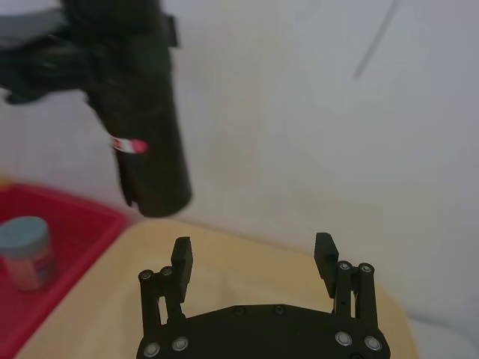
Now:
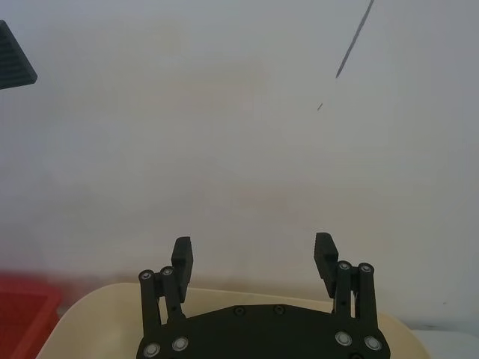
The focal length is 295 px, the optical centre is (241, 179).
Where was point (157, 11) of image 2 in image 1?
[248, 20]
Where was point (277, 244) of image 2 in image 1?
[300, 208]
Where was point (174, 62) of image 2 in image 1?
[251, 54]
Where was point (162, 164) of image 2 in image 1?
[227, 127]
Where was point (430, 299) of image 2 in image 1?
[426, 289]
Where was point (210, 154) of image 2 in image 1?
[263, 124]
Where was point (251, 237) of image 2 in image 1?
[282, 198]
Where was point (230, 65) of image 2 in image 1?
[288, 61]
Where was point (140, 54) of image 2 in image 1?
[231, 47]
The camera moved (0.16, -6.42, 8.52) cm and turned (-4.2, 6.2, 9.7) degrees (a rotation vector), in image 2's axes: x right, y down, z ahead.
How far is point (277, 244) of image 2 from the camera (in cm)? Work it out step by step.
Same point in image 1: (300, 208)
Lens distortion: small
With the camera's turn undone = (300, 208) rotated by (4.2, -6.2, -9.7) degrees = (270, 179)
Shift in y = 179 - 244 = -65 px
Pixels from centre = 179 - 179 = 0 px
Depth = (focal length · move down - pixels from centre · move ahead) / shift = (295 · (-6.42) - 0 · 8.52) / (-65) = (-1893.9 - 0) / (-65) = -1893.9 / (-65) = 29.1 cm
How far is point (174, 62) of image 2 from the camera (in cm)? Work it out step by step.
Same point in image 1: (251, 54)
Lens distortion: small
With the camera's turn undone = (251, 54) rotated by (4.2, -6.2, -9.7) degrees = (195, 30)
Shift in y = 30 - 62 = -32 px
Pixels from centre = 30 - 179 = -149 px
Depth = (focal length · move down - pixels from centre · move ahead) / shift = (295 · (-6.42) - (-149) · 8.52) / (-32) = (-1893.9 - (-1269.48)) / (-32) = -624.42 / (-32) = 19.5 cm
